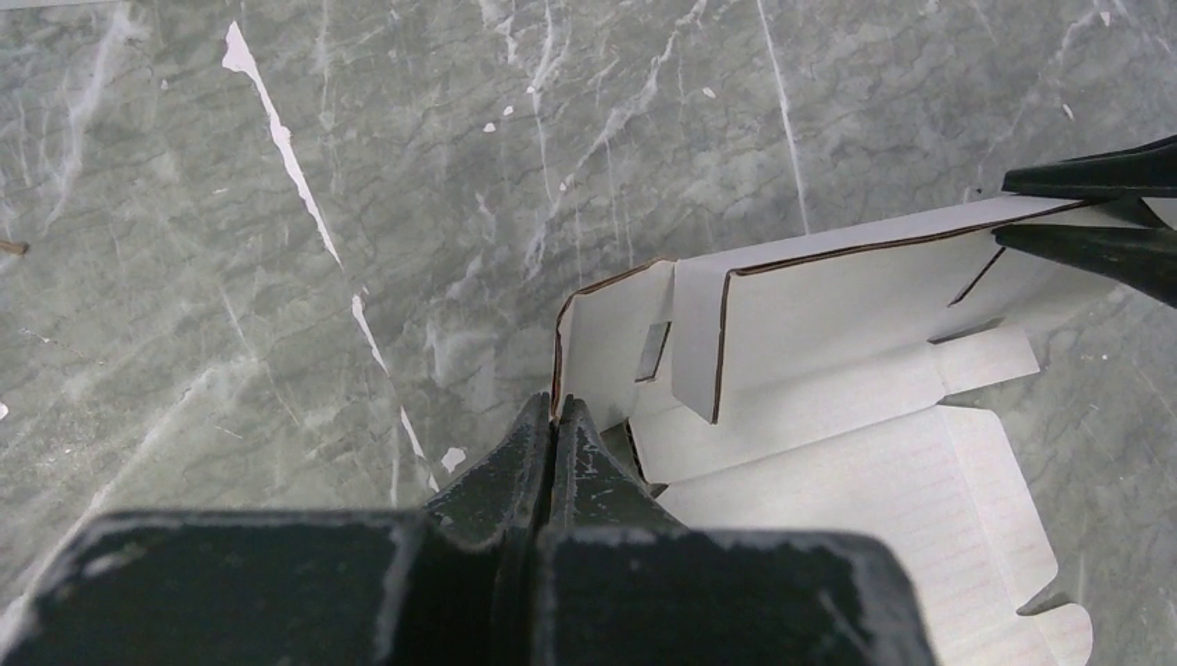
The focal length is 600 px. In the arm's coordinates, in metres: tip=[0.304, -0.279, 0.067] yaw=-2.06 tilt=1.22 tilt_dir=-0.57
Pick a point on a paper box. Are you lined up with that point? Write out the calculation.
Paper box: pixel (773, 354)
Going straight down, the gripper lands at: (534, 438)
Offset right in the picture: about 0.071 m
Offset up in the picture: about 0.026 m
Picture right, in the arm's axes = (cos(yaw), sin(yaw)) = (cos(-2.06), sin(-2.06)) = (-0.470, -0.883)
Picture up, in the arm's axes = (-sin(yaw), cos(yaw)) = (0.883, -0.470)
Move = offset right * picture right + offset up * picture up = 0.071 * (-0.470, -0.883) + 0.026 * (0.883, -0.470) = (-0.010, -0.075) m
Goal = tip + move = (0.304, -0.279) + (-0.010, -0.075) = (0.294, -0.354) m
Length of the move = sqrt((-0.010)^2 + (-0.075)^2) = 0.076 m
Lined up (within 0.02 m)? 0.076 >= 0.02, so no
